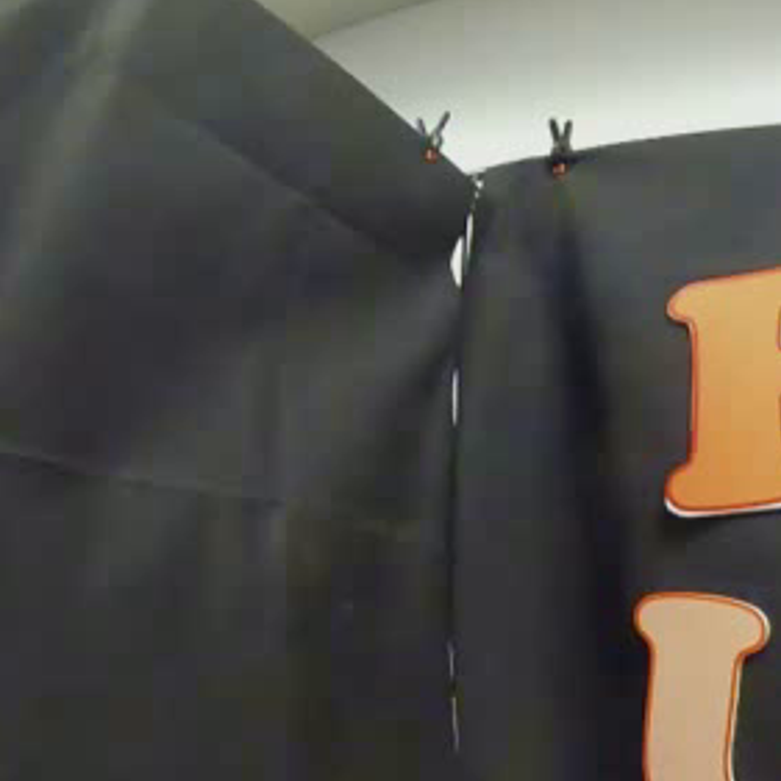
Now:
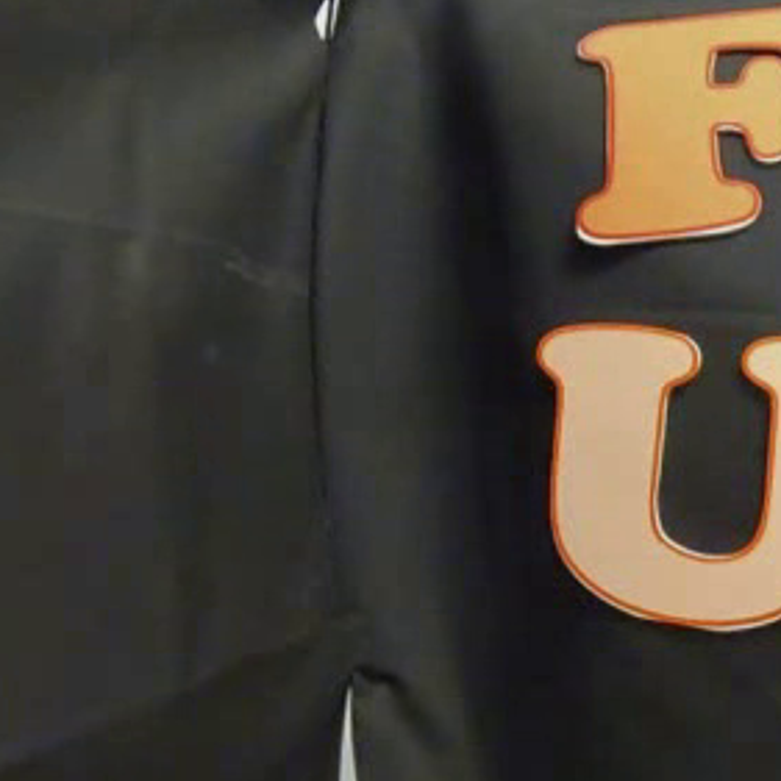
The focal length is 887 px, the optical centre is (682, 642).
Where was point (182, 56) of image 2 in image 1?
[314, 336]
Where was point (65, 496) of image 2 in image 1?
[208, 725]
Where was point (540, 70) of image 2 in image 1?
[641, 321]
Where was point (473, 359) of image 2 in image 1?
[591, 604]
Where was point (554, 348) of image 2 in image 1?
[648, 613]
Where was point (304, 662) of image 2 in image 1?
out of view
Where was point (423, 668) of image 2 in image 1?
out of view
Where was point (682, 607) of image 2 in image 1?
out of view
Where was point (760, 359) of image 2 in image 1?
out of view
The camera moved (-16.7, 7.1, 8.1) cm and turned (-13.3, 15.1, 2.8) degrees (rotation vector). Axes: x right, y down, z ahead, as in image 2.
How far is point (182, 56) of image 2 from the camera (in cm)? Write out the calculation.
In image 1: (314, 336)
Lens distortion: too large to triangulate
Depth ≈ 52.6 cm
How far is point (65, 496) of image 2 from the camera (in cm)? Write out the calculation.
In image 1: (208, 725)
Lens distortion: too large to triangulate
Depth ≈ 49.0 cm
